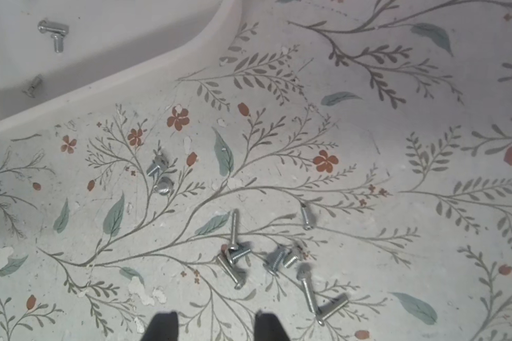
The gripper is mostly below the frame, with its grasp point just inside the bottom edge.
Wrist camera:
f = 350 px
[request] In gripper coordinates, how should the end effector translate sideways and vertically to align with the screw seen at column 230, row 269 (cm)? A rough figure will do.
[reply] right by 1 and down by 9
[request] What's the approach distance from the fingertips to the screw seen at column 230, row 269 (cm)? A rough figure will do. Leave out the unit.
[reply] 11
